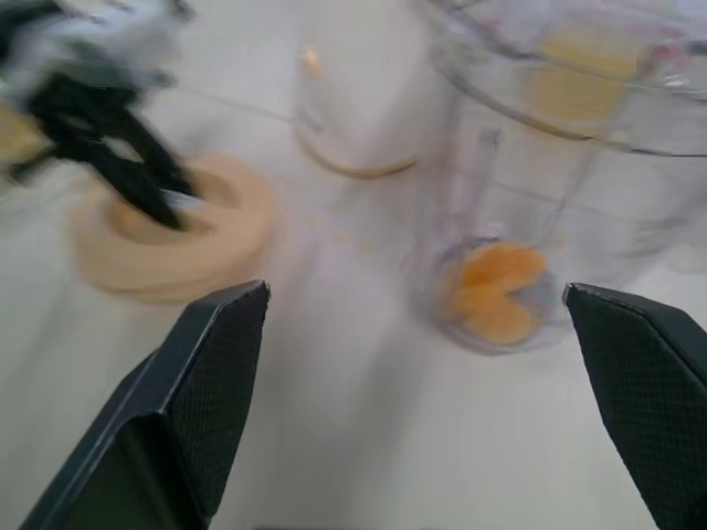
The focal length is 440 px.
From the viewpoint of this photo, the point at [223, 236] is 11.1 inches away.
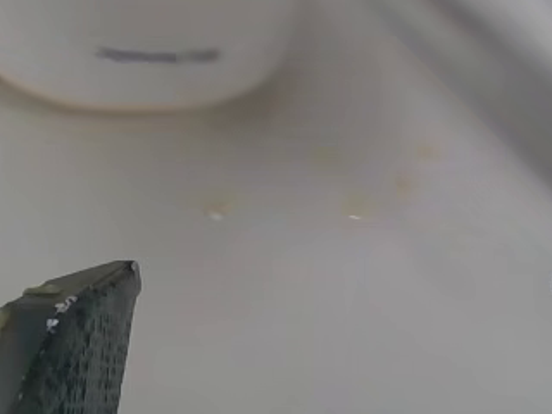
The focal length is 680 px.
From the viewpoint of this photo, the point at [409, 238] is 9.6 inches away.
